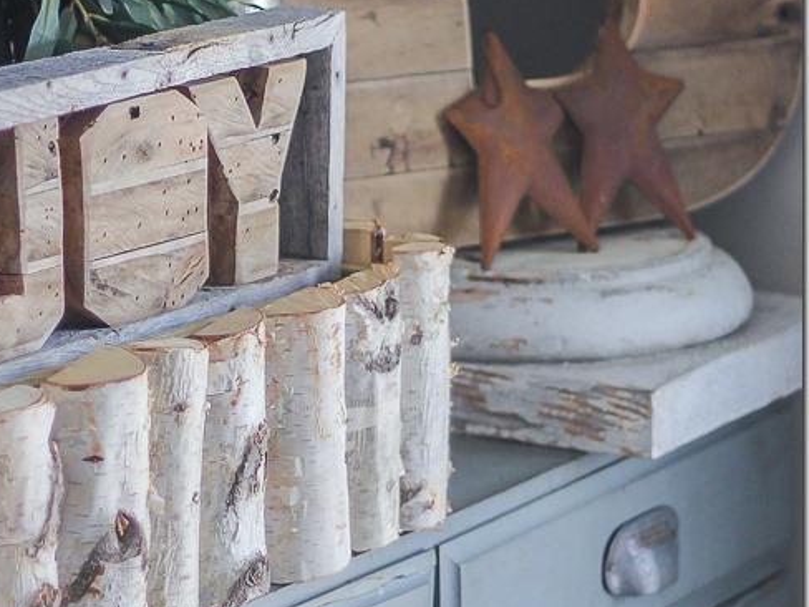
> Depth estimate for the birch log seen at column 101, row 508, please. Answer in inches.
I'd estimate 74 in.
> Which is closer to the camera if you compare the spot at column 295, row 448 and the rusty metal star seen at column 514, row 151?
The spot at column 295, row 448, by the look of it.
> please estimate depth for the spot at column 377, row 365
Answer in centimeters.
The camera is 209 cm from the spot at column 377, row 365.
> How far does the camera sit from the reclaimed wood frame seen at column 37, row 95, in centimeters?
About 190 cm.
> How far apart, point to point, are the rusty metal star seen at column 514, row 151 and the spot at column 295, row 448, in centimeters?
Around 69 cm.
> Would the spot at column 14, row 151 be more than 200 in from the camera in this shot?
no
